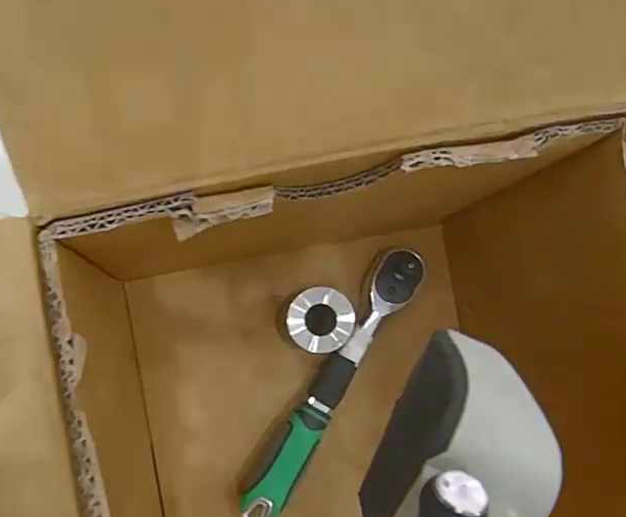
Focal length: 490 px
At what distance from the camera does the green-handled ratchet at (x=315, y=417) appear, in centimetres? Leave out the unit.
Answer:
31.8
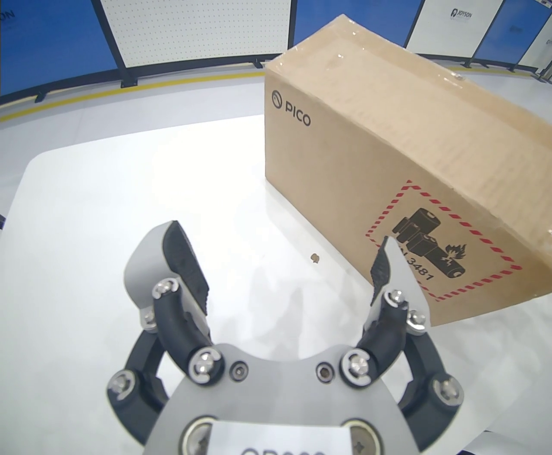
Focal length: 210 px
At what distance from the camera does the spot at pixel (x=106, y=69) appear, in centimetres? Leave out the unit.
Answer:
159.2
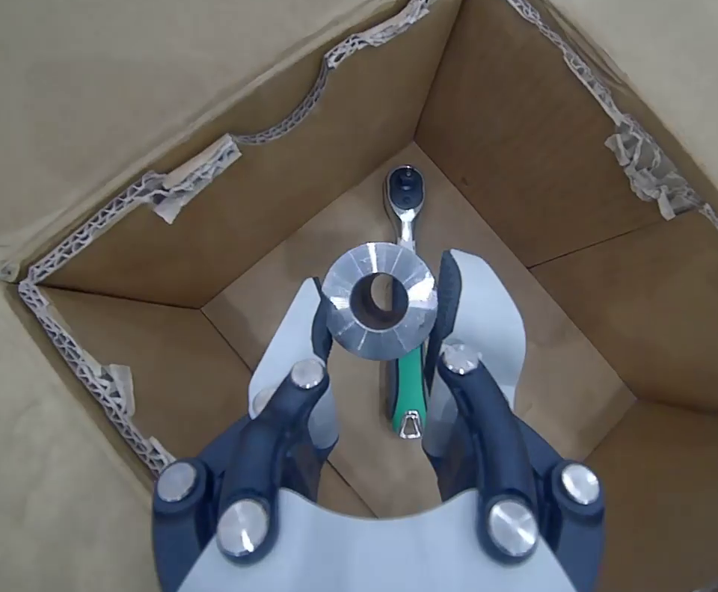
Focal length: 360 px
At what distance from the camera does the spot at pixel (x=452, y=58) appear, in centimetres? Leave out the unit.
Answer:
20.4
